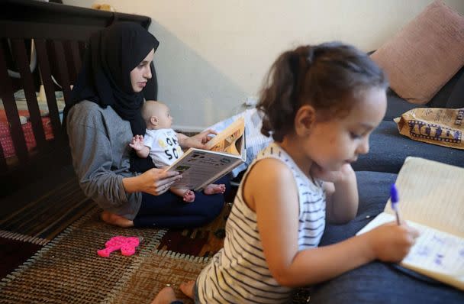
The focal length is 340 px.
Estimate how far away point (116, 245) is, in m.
1.293
